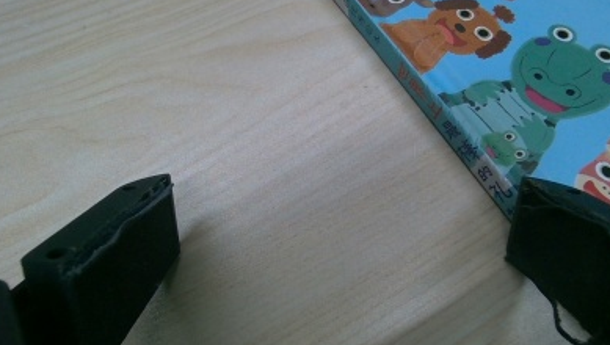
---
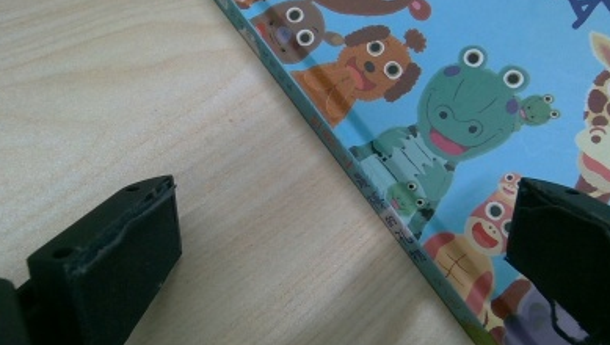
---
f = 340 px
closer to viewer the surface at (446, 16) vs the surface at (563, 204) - The surface at (563, 204)
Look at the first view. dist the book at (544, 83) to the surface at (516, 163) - 4.3 cm
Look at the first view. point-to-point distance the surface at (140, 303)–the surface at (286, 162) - 5.8 cm
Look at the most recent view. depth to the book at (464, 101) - 10.6 cm
